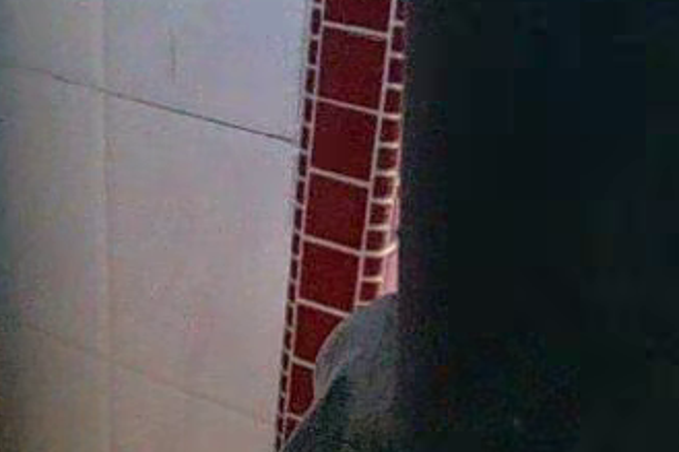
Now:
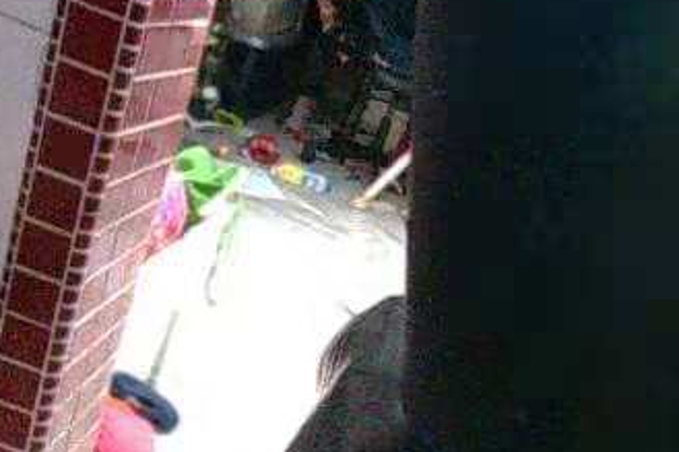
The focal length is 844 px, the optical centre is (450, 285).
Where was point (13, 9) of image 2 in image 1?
[257, 123]
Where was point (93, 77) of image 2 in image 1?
[351, 187]
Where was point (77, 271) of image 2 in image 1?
hidden
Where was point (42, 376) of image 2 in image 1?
out of view
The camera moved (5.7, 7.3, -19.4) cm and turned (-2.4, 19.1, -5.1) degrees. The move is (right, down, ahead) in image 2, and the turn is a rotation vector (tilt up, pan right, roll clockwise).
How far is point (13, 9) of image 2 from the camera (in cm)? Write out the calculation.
Match in image 1: (257, 123)
Lens distortion: small
Corrected for the turn = (257, 123) rotated by (2.4, -19.1, 5.1) degrees = (-60, 26)
Disparity in x = -60 − 13 = -73 px
Pixels from centre = -60 − 450 = -510 px
Depth = (focal length × move right − pixels from centre × move ahead) / disparity = (844 × 5.7 − (-510) × (-19.4)) / (-73) = (4810.8 − 9894) / (-73) = -5083.2 / (-73) = 69.6 cm
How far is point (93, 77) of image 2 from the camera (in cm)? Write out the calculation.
Match in image 1: (351, 187)
Lens distortion: small
Corrected for the turn = (351, 187) rotated by (2.4, -19.1, 5.1) degrees = (53, 116)
Disparity in x = 53 − 93 = -40 px
Pixels from centre = 53 − 450 = -397 px
Depth = (focal length × move right − pixels from centre × move ahead) / disparity = (844 × 5.7 − (-397) × (-19.4)) / (-40) = (4810.8 − 7701.8) / (-40) = -2891 / (-40) = 72.3 cm
